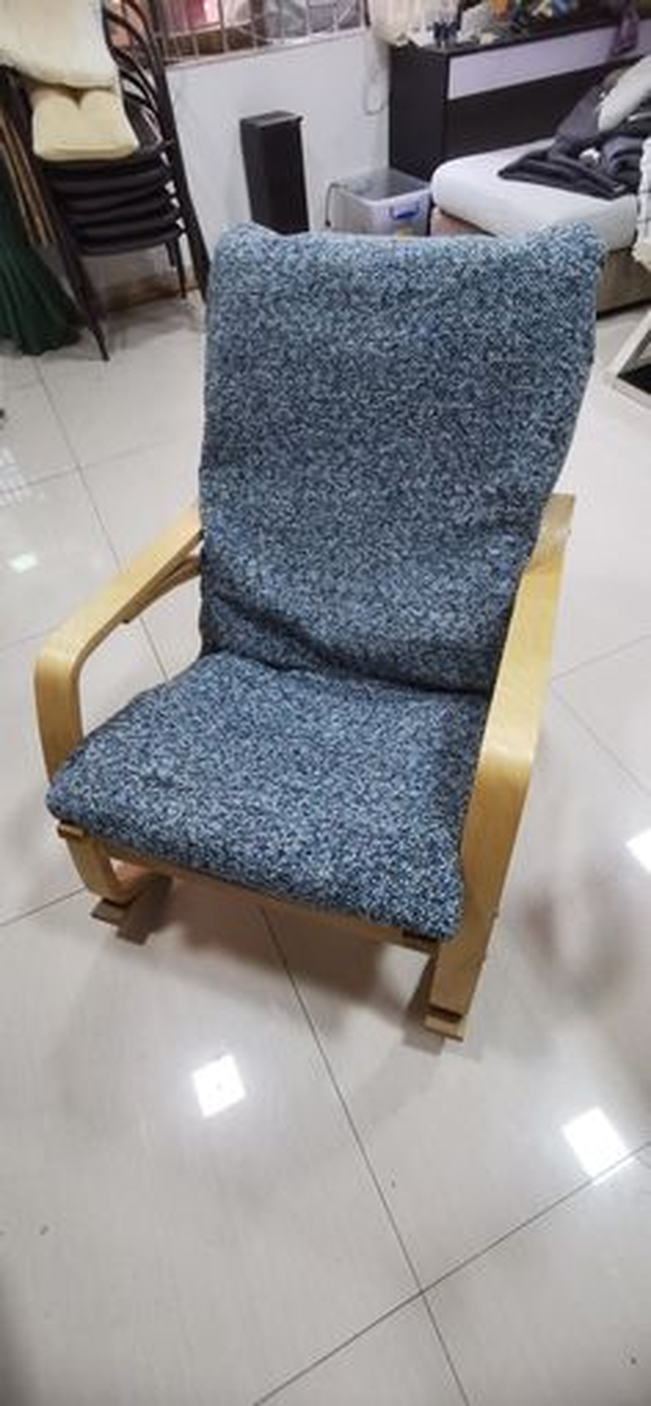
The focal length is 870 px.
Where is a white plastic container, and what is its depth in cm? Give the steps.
Location: (382, 205)
Endpoints: (332, 205), (428, 202)
Size in pixels = sqrt((428 - 332)^2 + (205 - 202)^2) = 96 px
True size ≈ 35.8 cm
Depth = focal length * true size / size in pixels = 870 * 35.8 / 96 = 324.4 cm
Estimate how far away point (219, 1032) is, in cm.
134.2
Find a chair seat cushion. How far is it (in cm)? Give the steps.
Location: (288, 787)
Endpoints: (73, 754), (464, 809)
Size in pixels = sqrt((464 - 73)^2 + (809 - 754)^2) = 395 px
True size ≈ 51.4 cm
Depth = focal length * true size / size in pixels = 870 * 51.4 / 395 = 113.2 cm
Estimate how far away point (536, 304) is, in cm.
108.7
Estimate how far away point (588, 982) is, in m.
1.362
